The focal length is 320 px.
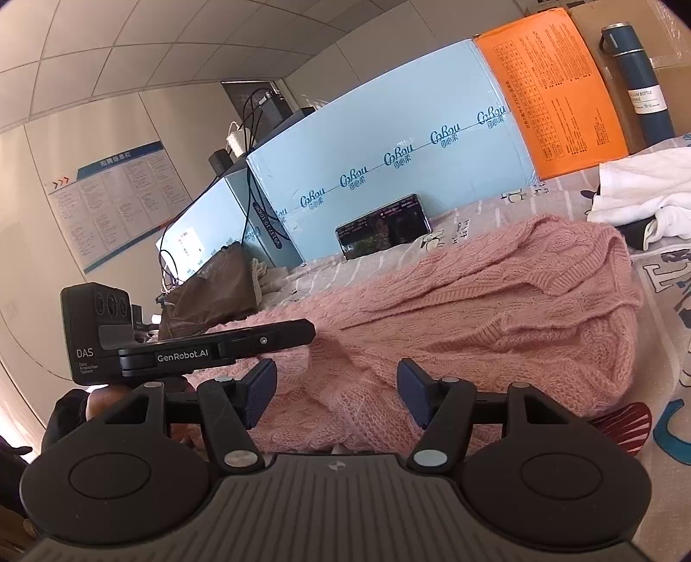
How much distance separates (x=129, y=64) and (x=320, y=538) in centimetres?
303.6

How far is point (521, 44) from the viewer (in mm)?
358

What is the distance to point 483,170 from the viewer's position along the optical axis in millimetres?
464

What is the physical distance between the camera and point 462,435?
6.0 cm

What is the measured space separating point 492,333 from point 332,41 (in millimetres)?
4636

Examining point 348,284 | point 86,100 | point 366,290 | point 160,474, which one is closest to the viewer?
point 160,474

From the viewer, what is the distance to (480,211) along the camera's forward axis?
1.496 feet

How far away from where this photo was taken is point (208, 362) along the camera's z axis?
19.5 cm

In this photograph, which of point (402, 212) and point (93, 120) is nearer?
point (402, 212)

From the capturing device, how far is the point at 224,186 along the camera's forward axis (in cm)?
63.9

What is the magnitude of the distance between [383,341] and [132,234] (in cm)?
247.1

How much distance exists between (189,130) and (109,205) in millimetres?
1209

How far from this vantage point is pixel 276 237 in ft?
2.315

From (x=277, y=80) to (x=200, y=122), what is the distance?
1852mm

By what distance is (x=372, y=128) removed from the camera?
487 millimetres

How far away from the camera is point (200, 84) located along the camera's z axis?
9.457ft

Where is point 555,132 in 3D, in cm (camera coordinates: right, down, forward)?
(38.5, -27.1, 41.3)

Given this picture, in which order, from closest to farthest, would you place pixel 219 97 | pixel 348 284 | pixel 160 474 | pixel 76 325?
1. pixel 160 474
2. pixel 76 325
3. pixel 348 284
4. pixel 219 97

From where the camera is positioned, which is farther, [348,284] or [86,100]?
[86,100]

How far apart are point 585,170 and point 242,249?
672 millimetres

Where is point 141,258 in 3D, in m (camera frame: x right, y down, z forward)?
(-1.460, -0.222, 2.135)

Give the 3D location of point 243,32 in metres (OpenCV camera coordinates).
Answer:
(-0.875, -2.462, 2.294)

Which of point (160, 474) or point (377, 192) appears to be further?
point (377, 192)
